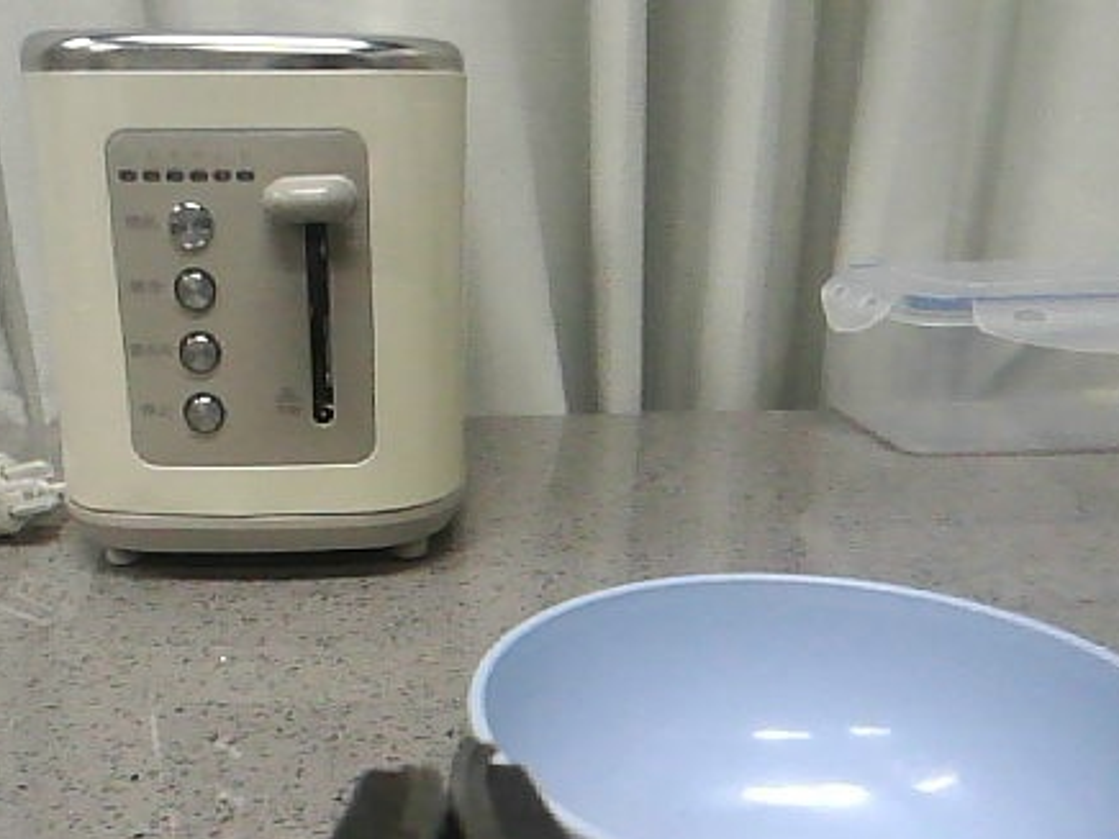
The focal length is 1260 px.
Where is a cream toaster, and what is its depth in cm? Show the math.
Pixel: (247, 293)
Opposite edges: (50, 297), (463, 297)
Span in the image = 463 - 50 = 413 px
True span ≈ 14.0 cm
Distance from the camera = focal length × true span / span in the image = 1260 × 14.0 / 413 = 42.7 cm
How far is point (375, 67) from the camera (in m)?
0.397
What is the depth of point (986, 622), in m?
0.278
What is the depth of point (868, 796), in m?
0.290
